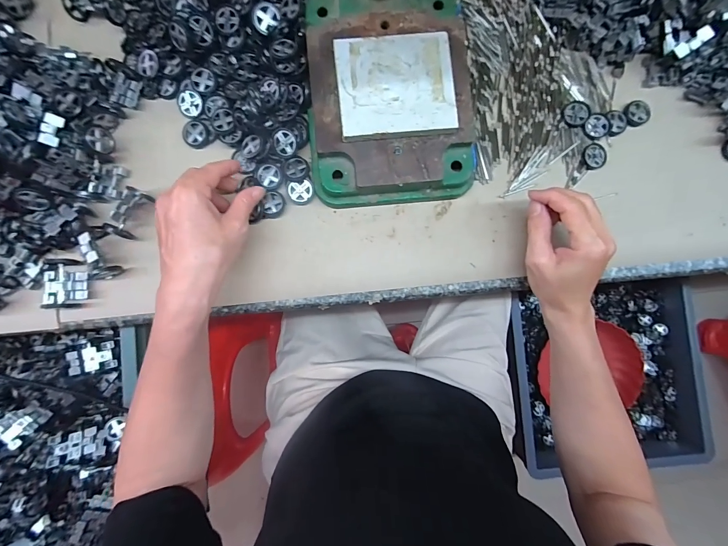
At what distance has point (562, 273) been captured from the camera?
288 millimetres

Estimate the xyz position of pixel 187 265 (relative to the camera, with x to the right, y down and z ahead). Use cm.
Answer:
(-13.7, -0.6, 24.8)

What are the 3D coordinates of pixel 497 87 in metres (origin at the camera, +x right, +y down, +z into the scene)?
(0.146, -0.202, 0.350)

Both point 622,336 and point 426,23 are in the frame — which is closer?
point 426,23

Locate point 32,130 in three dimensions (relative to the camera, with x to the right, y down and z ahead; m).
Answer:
(-0.298, -0.128, 0.287)

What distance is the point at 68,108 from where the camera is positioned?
298 mm

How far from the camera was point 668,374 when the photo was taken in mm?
741

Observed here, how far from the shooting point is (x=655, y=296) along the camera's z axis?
74.0 cm

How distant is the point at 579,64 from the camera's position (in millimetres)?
354

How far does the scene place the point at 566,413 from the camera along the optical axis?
333 millimetres

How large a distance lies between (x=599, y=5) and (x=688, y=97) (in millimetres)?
141

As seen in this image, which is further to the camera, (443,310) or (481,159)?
(443,310)

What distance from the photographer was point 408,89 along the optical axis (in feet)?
0.965

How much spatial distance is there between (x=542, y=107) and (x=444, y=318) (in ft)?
1.118

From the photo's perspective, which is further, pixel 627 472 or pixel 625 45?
pixel 625 45

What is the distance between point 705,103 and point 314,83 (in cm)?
42.9

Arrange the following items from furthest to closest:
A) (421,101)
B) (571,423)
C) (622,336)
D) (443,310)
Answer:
(622,336) > (443,310) > (571,423) > (421,101)

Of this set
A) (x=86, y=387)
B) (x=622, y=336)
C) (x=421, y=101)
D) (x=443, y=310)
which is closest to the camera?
(x=421, y=101)

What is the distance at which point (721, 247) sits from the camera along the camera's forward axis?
34.9cm

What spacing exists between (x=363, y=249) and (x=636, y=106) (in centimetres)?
33.4

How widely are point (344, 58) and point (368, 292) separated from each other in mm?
223

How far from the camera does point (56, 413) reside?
15.95 inches

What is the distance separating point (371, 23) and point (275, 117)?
0.129 m
